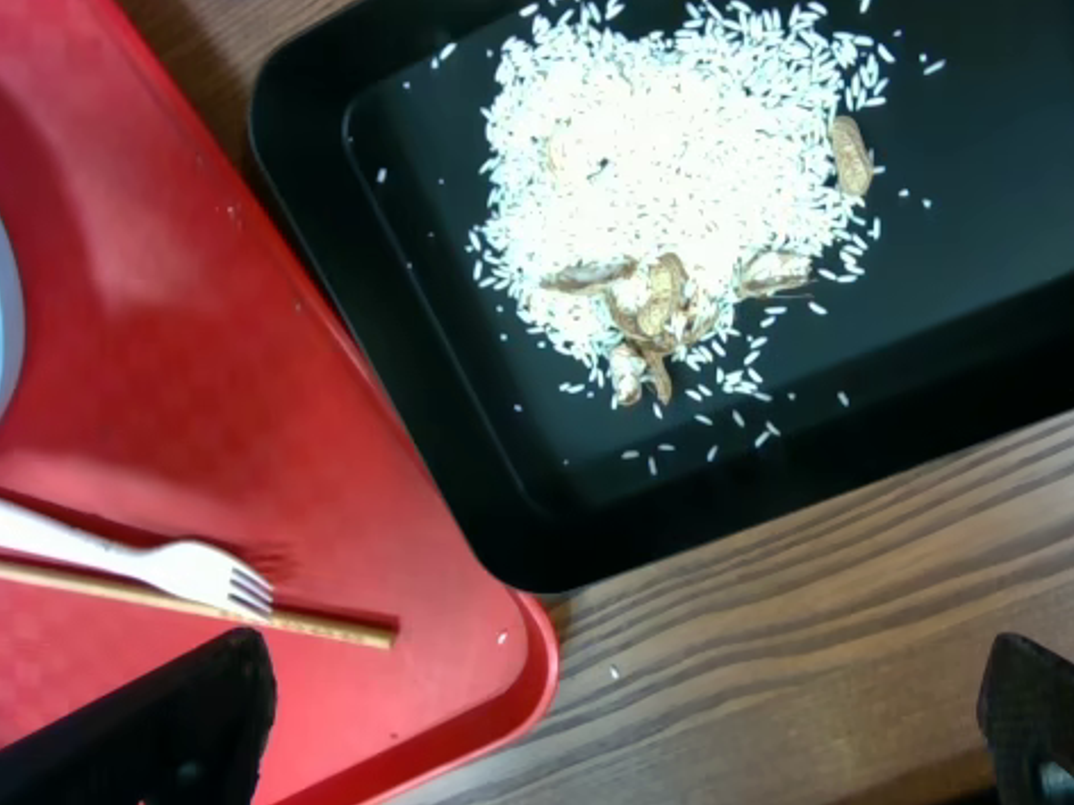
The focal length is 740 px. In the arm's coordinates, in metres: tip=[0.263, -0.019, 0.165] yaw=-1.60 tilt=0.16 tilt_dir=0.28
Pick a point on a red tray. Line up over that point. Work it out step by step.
Red tray: pixel (201, 421)
Spot straight below the gripper: (651, 365)
Offset right in the image ≈ -0.173 m
Offset up in the image ≈ -0.027 m
Image right, in the arm's axes = (cos(yaw), sin(yaw)) = (cos(-1.60), sin(-1.60)) = (-0.029, -1.000)
Image up, in the arm's axes = (-sin(yaw), cos(yaw)) = (1.000, -0.029)
Move = offset right × image right + offset up × image up = -0.173 × (-0.029, -1.000) + (-0.027) × (1.000, -0.029) = (-0.022, 0.174) m
Target = tip + move = (0.263, -0.019) + (-0.022, 0.174) = (0.241, 0.155) m
Distance to move = √((-0.022)² + 0.174²) = 0.175 m
Lined up before the move (within 0.02 m)? 0.175 ≥ 0.02, so no
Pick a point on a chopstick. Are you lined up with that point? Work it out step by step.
Chopstick: pixel (317, 626)
Spot straight below the gripper: (651, 365)
Offset right in the image ≈ -0.137 m
Offset up in the image ≈ -0.115 m
Image right, in the arm's axes = (cos(yaw), sin(yaw)) = (cos(-1.60), sin(-1.60)) = (-0.029, -1.000)
Image up, in the arm's axes = (-sin(yaw), cos(yaw)) = (1.000, -0.029)
Move = offset right × image right + offset up × image up = -0.137 × (-0.029, -1.000) + (-0.115) × (1.000, -0.029) = (-0.111, 0.140) m
Target = tip + move = (0.263, -0.019) + (-0.111, 0.140) = (0.152, 0.121) m
Distance to move = √((-0.111)² + 0.140²) = 0.179 m
Lined up (within 0.02 m)? 0.179 ≥ 0.02, so no
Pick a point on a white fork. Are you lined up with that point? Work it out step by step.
White fork: pixel (189, 569)
Spot straight below the gripper: (651, 365)
Offset right in the image ≈ -0.185 m
Offset up in the image ≈ -0.088 m
Image right, in the arm's axes = (cos(yaw), sin(yaw)) = (cos(-1.60), sin(-1.60)) = (-0.029, -1.000)
Image up, in the arm's axes = (-sin(yaw), cos(yaw)) = (1.000, -0.029)
Move = offset right × image right + offset up × image up = -0.185 × (-0.029, -1.000) + (-0.088) × (1.000, -0.029) = (-0.083, 0.188) m
Target = tip + move = (0.263, -0.019) + (-0.083, 0.188) = (0.180, 0.169) m
Distance to move = √((-0.083)² + 0.188²) = 0.206 m
Lined up (within 0.02 m)? 0.206 ≥ 0.02, so no
